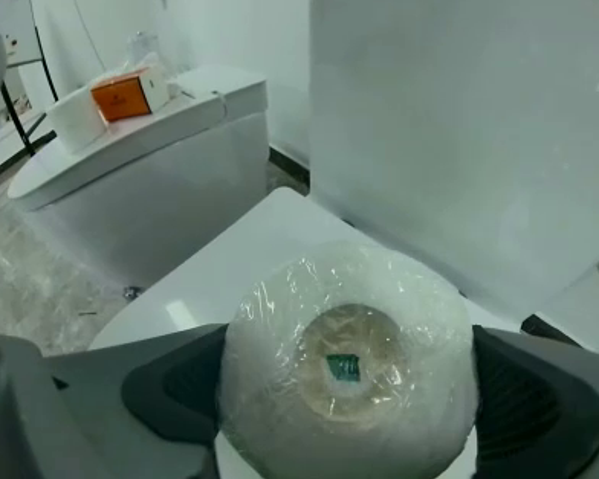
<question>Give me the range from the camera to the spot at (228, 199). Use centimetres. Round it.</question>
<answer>68 cm.</answer>
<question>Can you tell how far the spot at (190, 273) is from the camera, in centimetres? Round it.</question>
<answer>27 cm.</answer>
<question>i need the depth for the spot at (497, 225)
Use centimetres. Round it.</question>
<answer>16 cm.</answer>
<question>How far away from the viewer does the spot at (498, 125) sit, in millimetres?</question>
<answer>114 mm.</answer>
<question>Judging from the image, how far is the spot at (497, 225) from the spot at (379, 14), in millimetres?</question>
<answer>211 mm.</answer>
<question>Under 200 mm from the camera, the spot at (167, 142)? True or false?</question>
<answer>False.</answer>
